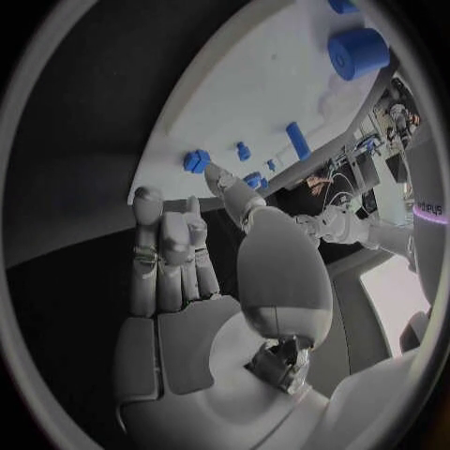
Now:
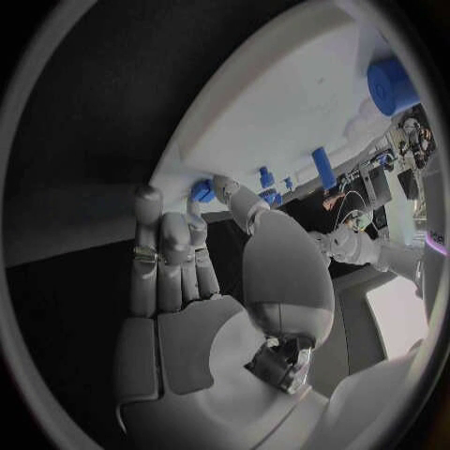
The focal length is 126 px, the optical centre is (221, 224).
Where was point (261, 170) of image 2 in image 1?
[238, 145]
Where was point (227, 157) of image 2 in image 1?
[205, 131]
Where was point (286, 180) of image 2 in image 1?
[268, 162]
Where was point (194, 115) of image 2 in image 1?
[175, 97]
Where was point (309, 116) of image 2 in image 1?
[274, 90]
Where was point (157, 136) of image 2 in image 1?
[146, 118]
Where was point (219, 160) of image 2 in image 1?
[199, 135]
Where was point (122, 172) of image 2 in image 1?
[114, 154]
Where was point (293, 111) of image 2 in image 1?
[257, 86]
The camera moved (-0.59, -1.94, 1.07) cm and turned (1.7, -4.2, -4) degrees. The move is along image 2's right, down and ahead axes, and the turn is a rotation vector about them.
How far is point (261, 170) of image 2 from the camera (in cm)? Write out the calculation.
In image 1: (238, 145)
Lens distortion: too large to triangulate
Depth by eye: about 11.0 cm
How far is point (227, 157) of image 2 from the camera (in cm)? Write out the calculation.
In image 1: (205, 131)
Lens distortion: too large to triangulate
Depth by eye: about 7.8 cm
